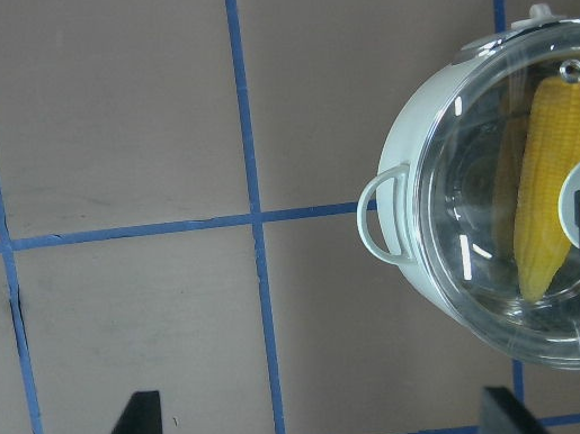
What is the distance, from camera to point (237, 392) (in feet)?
1.69

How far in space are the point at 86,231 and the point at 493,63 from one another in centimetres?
37.7

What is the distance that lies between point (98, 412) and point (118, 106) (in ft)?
0.99

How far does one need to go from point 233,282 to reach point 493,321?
23.5 cm

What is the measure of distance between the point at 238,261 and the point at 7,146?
0.24m

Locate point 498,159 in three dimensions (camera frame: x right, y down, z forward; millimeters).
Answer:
(178, -50, 449)

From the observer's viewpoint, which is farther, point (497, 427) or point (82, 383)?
point (82, 383)

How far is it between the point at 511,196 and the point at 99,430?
44.9cm

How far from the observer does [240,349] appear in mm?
509

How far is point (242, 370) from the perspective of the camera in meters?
0.51

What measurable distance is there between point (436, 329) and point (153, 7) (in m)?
0.40

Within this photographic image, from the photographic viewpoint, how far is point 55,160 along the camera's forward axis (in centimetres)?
48.1

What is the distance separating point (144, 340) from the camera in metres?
0.51

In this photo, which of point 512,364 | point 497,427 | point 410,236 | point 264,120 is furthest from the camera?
point 512,364

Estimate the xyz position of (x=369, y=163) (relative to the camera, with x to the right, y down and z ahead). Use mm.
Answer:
(75, -50, 490)

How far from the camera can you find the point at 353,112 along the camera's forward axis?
1.584 feet

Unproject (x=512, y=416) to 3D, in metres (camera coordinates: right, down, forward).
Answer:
(0.054, 0.048, 0.128)

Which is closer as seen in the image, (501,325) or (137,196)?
(501,325)

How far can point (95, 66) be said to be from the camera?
0.47m

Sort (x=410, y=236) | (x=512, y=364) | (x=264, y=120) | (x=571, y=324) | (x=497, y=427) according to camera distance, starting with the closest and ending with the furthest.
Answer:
(x=497, y=427) < (x=410, y=236) < (x=571, y=324) < (x=264, y=120) < (x=512, y=364)

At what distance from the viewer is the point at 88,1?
0.46m

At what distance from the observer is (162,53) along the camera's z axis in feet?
1.54

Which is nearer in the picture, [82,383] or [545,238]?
[545,238]
